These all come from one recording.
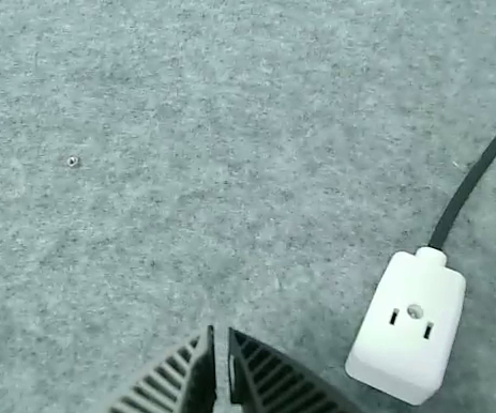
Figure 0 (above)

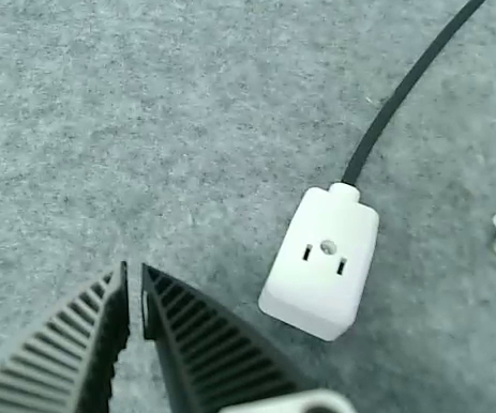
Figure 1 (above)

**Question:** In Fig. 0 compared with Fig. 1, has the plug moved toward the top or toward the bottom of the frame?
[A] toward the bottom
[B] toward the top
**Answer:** A

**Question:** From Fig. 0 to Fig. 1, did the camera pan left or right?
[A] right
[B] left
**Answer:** A

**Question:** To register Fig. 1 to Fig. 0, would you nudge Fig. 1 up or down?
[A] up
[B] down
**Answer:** B

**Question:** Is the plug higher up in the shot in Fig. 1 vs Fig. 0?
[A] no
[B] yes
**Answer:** B

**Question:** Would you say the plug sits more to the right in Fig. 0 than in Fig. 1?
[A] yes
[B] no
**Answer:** A

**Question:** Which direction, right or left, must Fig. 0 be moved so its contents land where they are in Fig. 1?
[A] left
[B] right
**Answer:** A

